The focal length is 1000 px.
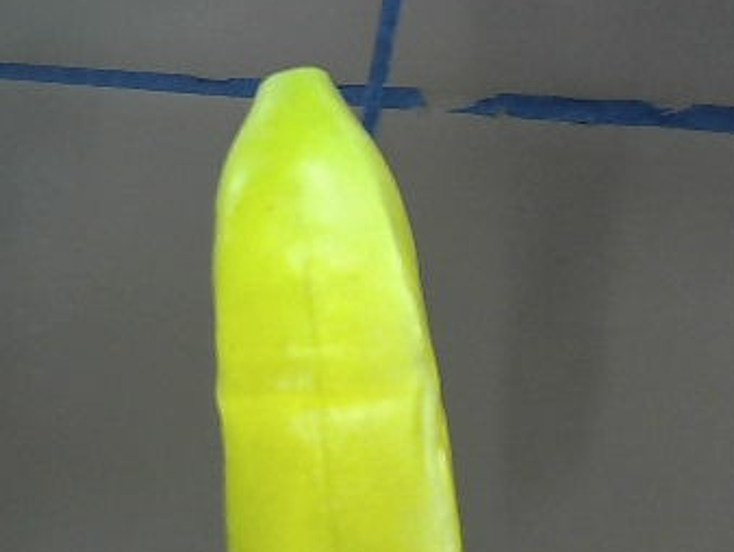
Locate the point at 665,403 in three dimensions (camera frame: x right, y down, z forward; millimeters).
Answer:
(110, 47, 384)

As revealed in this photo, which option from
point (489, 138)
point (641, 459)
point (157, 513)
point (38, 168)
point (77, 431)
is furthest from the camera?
point (38, 168)

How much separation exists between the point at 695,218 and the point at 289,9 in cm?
22.0

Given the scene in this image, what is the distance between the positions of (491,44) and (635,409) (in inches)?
6.39

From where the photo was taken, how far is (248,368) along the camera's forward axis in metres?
0.141

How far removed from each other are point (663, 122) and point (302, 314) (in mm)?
289

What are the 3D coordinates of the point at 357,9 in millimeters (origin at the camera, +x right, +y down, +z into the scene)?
(-5, -125, 469)

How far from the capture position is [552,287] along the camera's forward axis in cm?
41.0

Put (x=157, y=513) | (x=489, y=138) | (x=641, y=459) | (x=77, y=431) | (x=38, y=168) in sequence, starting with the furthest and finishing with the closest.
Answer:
(x=38, y=168) → (x=77, y=431) → (x=157, y=513) → (x=489, y=138) → (x=641, y=459)

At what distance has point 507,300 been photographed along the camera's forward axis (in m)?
0.419

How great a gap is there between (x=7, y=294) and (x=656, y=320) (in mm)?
367

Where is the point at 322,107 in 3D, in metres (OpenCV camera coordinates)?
(-0.007, -0.026, 0.153)

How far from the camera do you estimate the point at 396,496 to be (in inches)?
5.36

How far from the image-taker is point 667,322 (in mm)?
386

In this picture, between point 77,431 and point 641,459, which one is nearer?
point 641,459

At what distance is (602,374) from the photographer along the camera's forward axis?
0.397 m

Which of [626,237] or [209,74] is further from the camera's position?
[209,74]

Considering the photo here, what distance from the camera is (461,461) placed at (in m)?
0.422

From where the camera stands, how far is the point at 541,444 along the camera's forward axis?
406 mm

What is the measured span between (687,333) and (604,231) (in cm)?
5.0

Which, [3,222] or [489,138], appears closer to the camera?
[489,138]

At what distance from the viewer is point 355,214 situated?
5.65 inches
